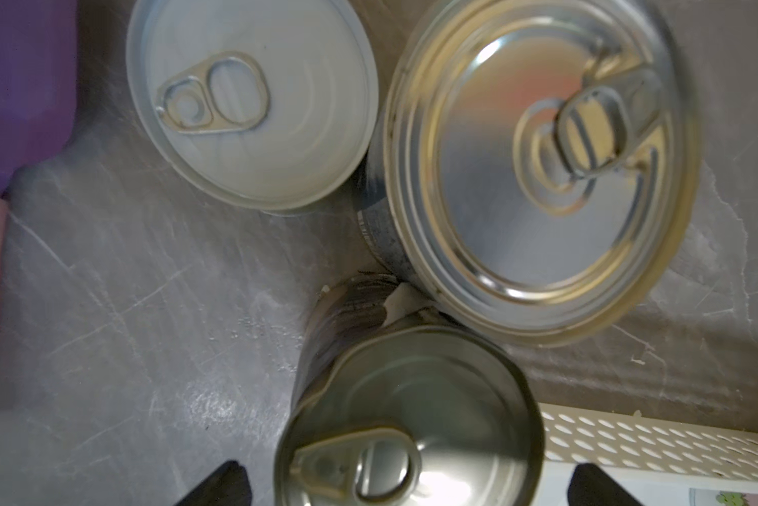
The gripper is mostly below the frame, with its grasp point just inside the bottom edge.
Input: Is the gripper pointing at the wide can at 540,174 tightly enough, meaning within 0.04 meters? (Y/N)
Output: N
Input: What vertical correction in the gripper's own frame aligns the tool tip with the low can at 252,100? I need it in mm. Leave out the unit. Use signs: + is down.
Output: -90
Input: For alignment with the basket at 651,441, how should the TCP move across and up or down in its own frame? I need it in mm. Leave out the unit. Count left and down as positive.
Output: [-137, 67]
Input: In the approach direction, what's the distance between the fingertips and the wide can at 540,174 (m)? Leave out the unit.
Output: 0.027
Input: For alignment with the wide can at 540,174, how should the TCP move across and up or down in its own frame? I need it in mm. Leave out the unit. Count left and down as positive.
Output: [-35, -73]
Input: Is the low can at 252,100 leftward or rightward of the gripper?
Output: left
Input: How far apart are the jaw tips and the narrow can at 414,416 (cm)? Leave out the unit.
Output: 2.1
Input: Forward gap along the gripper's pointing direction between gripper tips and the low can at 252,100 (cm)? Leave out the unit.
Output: 6.3
